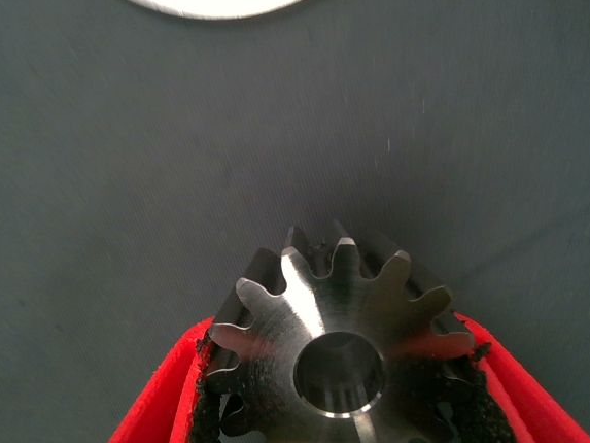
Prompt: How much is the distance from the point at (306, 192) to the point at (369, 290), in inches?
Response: It comes to 3.0 in.

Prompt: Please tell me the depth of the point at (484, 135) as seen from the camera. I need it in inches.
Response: 5.3 in, roughly.

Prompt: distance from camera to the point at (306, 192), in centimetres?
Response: Roughly 14.1 cm from the viewpoint.

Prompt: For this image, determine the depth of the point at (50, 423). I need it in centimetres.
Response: About 16.3 cm from the camera.

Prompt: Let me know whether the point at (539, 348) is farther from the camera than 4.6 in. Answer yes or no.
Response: Yes

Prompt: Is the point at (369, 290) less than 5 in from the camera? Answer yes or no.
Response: Yes

